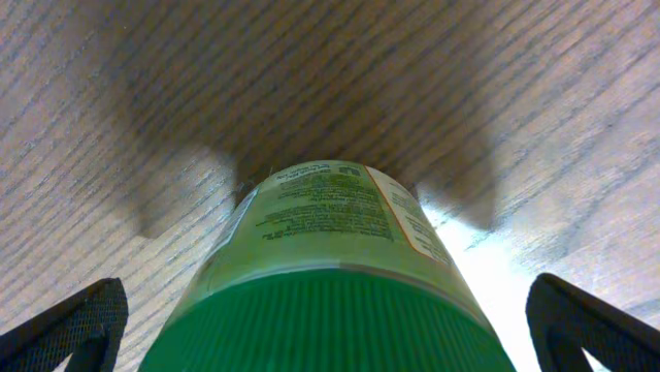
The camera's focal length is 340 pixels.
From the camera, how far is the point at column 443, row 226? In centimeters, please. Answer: 11 centimeters
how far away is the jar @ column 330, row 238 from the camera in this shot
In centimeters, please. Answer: 7 centimeters
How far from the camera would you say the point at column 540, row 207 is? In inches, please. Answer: 4 inches
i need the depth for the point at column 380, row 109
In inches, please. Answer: 4 inches
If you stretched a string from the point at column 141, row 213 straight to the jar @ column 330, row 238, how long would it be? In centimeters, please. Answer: 8 centimeters
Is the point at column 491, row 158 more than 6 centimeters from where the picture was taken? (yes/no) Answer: yes
